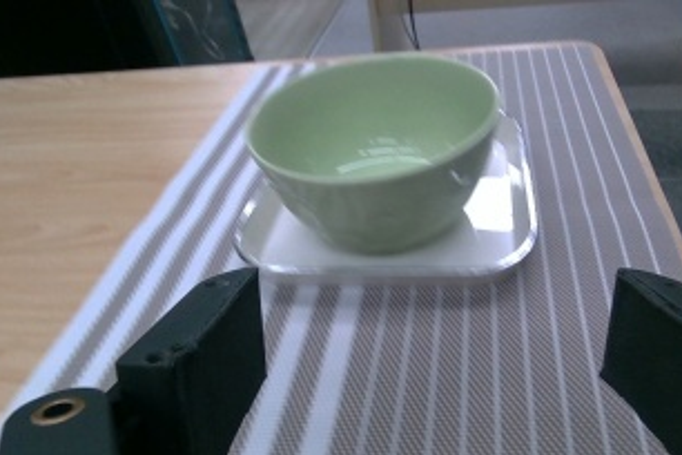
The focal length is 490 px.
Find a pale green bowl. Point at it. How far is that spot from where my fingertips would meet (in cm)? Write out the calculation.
Where the fingertips would meet: pixel (434, 295), depth ≈ 11.2 cm
Pale green bowl: pixel (368, 139), depth ≈ 28.8 cm
Ahead = object depth - fingertip depth = 28.8 - 11.2 = 17.6 cm
Right of the fingertips ≈ -2.5 cm
Down from the fingertips ≈ -8.2 cm
Total distance = √(ahead² + right² + down²) = √(17.6² + (-2.5)² + (-8.2)²) = 19.6 cm
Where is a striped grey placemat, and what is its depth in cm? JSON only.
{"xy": [437, 424], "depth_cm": 18.6}
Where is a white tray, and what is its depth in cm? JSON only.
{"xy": [486, 244], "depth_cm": 25.3}
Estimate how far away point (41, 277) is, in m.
0.28
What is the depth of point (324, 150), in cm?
27.8
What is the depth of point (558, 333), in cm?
21.0
